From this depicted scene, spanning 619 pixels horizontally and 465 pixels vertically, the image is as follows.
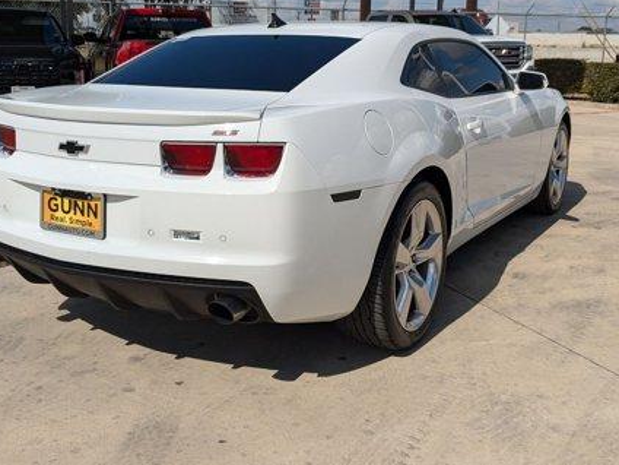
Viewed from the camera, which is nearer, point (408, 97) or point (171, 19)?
point (408, 97)

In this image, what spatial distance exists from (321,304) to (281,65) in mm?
1265

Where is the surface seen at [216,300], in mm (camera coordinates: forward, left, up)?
(2975, 356, -260)

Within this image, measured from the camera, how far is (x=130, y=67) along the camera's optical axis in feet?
13.9

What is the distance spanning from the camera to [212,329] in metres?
3.94

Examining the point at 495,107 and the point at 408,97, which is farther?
the point at 495,107

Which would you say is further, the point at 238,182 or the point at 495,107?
the point at 495,107

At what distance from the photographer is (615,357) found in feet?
12.0

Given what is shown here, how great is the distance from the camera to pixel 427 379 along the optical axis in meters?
3.41

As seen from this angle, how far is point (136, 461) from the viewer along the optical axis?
108 inches

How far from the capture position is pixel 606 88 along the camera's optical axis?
17283 millimetres

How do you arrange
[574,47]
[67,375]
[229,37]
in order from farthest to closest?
1. [574,47]
2. [229,37]
3. [67,375]

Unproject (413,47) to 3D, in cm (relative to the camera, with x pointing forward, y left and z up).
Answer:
(409, -55, 98)

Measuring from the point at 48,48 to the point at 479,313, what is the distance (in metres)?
8.91

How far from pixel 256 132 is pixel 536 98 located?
337 centimetres

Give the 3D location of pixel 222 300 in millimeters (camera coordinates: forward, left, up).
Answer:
(2972, 333, -259)

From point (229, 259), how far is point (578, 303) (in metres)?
2.31

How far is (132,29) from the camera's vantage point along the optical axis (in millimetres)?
12447

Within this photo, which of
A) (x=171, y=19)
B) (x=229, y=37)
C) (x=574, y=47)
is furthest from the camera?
(x=574, y=47)

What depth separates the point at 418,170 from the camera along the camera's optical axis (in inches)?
138

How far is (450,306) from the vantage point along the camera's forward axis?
4.27 m

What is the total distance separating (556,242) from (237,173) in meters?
3.35

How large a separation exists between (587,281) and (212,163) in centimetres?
277
